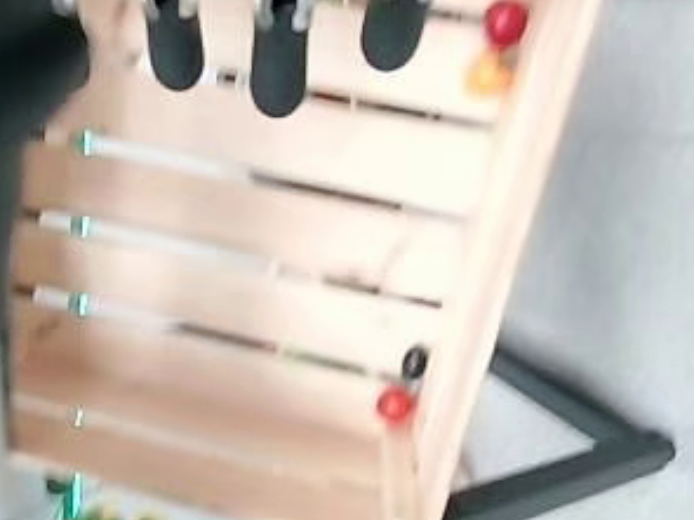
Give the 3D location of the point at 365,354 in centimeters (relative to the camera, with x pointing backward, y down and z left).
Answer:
(-54.7, 6.7, -1.2)

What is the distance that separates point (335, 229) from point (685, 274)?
44.2cm

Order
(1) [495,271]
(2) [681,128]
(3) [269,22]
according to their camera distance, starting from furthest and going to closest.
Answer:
1. (2) [681,128]
2. (1) [495,271]
3. (3) [269,22]

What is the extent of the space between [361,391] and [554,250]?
42.7cm

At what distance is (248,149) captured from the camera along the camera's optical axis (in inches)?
20.47

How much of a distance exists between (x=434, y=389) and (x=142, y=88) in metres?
0.286

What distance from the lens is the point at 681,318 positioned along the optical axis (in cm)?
82.5

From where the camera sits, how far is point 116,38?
1.634 ft

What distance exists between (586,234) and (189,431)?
21.51 inches

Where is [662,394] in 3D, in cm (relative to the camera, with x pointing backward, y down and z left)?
(-83.4, 13.4, -30.4)

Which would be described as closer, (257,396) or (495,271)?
(495,271)

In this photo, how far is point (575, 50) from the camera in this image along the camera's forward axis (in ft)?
1.360

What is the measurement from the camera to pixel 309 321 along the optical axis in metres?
0.541

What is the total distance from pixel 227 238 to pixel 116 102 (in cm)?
12.6

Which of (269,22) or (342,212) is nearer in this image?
(269,22)

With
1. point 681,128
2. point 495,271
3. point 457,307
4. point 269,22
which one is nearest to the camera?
point 269,22

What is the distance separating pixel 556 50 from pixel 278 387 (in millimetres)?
280

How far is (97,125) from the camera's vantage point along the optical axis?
0.510 m

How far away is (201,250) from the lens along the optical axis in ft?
1.731

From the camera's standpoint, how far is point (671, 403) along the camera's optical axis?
2.722ft

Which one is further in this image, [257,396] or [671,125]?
[671,125]

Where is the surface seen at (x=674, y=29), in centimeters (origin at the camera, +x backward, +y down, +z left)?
(-83.6, -23.2, -31.8)

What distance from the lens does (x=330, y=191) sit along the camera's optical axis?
53.0 cm
